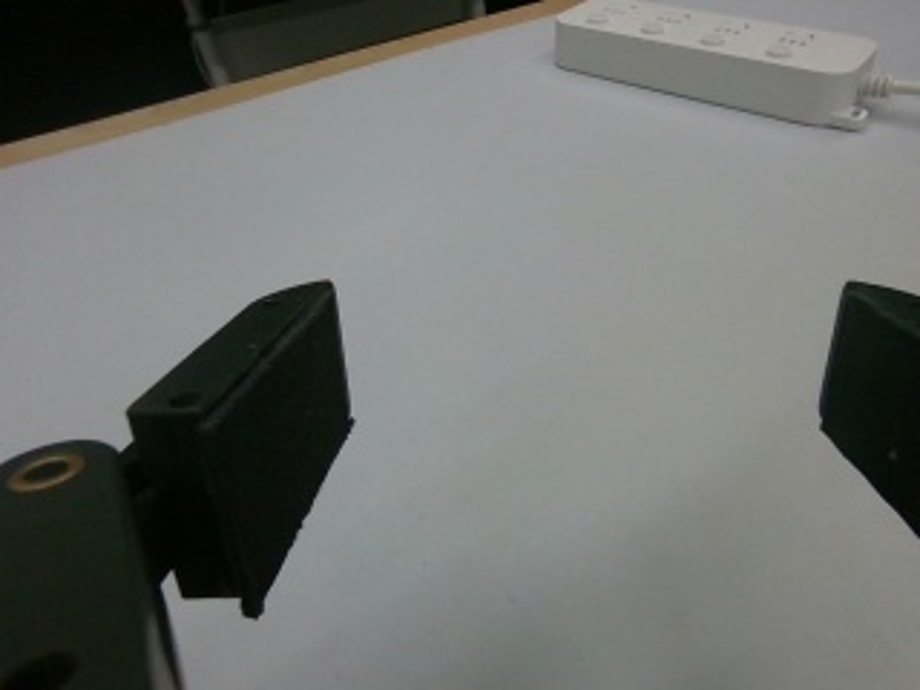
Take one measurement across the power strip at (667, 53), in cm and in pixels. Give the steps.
Actual span ≈ 19.8 cm
Edge pixels: (558, 36), (862, 85)
Span in pixels = √((862 - 558)² + (85 - 36)²) = 308 px
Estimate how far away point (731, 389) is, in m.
0.217
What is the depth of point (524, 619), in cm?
16.2
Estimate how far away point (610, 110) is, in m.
0.395
